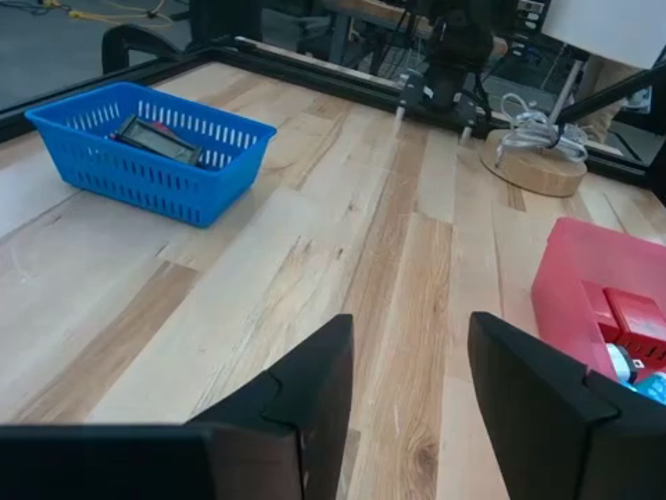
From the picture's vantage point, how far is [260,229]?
14.84 inches

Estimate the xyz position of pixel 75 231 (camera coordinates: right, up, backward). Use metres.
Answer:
(-0.179, 0.013, -0.332)

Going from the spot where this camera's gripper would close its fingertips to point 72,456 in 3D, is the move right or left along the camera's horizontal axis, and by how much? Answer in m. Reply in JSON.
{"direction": "left", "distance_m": 0.041}

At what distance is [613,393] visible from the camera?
62 mm

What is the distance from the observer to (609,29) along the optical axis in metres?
0.447

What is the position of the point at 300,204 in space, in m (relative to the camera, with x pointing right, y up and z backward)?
(-0.029, 0.042, -0.421)

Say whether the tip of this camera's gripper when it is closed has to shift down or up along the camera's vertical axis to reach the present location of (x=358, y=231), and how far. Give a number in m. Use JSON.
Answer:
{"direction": "up", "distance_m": 0.037}

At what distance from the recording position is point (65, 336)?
0.849ft

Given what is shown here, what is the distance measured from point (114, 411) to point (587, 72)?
676 mm

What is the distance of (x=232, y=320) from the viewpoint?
0.954 feet

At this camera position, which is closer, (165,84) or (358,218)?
(358,218)

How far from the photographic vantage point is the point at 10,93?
8.521 ft

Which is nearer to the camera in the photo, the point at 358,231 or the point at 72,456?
the point at 72,456

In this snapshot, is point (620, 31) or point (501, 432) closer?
point (501, 432)

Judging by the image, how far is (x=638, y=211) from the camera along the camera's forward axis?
58.1cm

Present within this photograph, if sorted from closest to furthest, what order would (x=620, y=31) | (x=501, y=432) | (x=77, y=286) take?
(x=501, y=432) → (x=77, y=286) → (x=620, y=31)

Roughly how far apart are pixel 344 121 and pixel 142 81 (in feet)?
0.845

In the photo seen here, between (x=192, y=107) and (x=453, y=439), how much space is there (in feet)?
1.145

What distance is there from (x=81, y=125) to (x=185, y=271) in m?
0.170

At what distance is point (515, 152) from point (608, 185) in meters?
0.202

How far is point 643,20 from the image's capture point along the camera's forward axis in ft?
1.434

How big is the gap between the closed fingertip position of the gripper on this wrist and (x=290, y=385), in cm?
4.7

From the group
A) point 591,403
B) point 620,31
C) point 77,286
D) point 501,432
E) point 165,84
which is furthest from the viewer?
point 165,84

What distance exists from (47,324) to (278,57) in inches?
24.17

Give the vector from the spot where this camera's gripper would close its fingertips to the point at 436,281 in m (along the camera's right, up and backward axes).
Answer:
(0.065, -0.006, -0.257)

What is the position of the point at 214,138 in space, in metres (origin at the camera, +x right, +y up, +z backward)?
(-0.107, 0.102, -0.424)

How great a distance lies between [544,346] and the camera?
8.1cm
